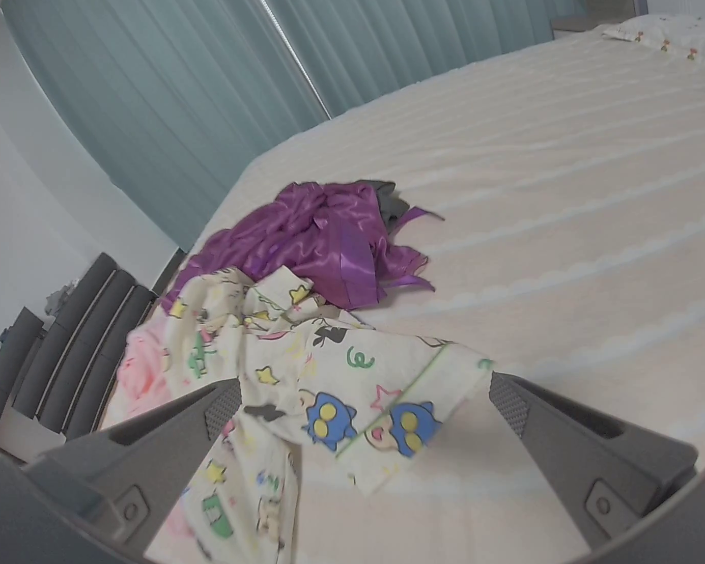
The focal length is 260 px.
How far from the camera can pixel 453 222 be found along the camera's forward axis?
0.306 meters

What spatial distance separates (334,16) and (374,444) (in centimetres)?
144.6

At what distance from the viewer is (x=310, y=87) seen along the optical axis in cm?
108.1

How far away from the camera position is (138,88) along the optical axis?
103.3 cm

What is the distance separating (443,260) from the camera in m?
0.280

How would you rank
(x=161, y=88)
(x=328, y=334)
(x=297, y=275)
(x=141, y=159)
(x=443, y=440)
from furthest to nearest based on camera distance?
(x=141, y=159)
(x=161, y=88)
(x=297, y=275)
(x=328, y=334)
(x=443, y=440)

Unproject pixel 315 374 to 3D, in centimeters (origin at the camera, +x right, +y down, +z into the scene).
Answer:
(-3.0, 7.5, 20.9)

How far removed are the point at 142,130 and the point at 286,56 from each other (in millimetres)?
1101

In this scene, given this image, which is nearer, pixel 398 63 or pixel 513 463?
pixel 513 463

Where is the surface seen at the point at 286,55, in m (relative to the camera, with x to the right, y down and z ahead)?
(-0.327, -1.067, 0.960)

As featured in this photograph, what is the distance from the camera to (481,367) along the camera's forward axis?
196mm

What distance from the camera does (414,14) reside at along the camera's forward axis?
793 millimetres

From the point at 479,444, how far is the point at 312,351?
0.149 meters

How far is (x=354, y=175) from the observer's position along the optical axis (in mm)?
509

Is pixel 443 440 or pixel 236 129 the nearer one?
pixel 443 440

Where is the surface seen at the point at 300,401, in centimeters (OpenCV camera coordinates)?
(-4.5, 10.4, 21.8)

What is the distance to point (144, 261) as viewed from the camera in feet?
5.717

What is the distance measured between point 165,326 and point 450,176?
439 mm

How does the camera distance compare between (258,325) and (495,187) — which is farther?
(495,187)

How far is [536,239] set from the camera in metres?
0.234

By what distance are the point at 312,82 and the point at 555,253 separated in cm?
133.7

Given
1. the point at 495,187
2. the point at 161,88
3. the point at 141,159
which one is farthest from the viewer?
the point at 141,159

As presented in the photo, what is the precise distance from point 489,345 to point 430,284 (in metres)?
0.085
